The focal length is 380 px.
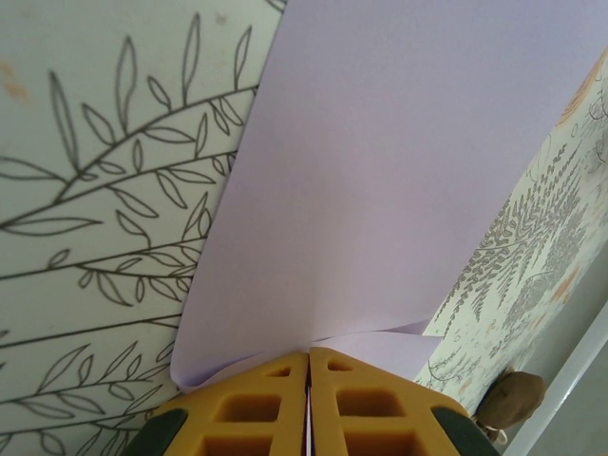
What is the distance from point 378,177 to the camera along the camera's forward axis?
2.96 inches

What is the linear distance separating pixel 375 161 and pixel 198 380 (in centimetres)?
5.4

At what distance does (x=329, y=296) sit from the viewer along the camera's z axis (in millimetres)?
85

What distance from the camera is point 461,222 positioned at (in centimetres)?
11.4

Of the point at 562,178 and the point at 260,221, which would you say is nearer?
the point at 260,221

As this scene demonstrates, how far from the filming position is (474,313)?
0.19 meters

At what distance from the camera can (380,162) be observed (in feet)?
0.24

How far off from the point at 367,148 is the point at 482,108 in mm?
40

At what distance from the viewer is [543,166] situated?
0.15 meters

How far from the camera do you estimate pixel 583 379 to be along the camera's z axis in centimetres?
59.4

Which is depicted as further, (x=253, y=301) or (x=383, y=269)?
(x=383, y=269)

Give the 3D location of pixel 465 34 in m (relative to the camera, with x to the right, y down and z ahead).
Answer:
(0.032, -0.037, 0.072)

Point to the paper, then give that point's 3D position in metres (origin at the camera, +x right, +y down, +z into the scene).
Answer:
(379, 171), at (0.016, -0.011, 0.074)

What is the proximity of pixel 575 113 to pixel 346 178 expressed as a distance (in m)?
0.13

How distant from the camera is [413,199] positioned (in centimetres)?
8.8

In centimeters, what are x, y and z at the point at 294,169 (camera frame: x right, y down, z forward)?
(-0.1, -0.9, 6.1)

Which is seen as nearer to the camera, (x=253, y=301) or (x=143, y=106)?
(x=143, y=106)

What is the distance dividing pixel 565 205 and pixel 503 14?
0.597 feet
